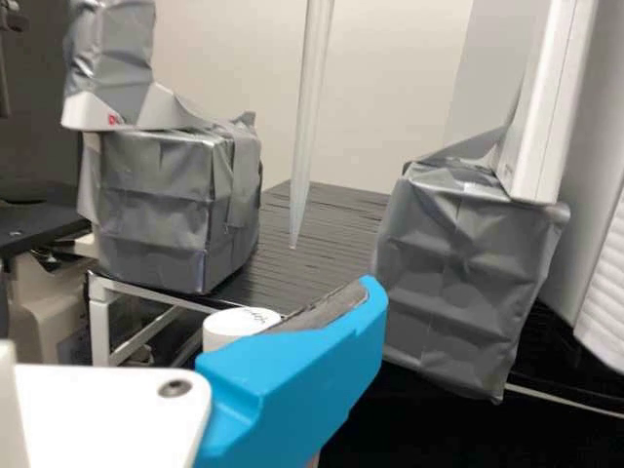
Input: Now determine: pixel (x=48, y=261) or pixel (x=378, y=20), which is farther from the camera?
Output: pixel (x=378, y=20)
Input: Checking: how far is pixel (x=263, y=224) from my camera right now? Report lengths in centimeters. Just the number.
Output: 51.6
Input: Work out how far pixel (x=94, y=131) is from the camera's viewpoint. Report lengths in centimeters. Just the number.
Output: 29.3
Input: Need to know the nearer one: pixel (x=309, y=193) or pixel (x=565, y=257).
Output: pixel (x=565, y=257)
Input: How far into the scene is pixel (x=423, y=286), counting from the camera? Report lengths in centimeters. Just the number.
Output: 24.6
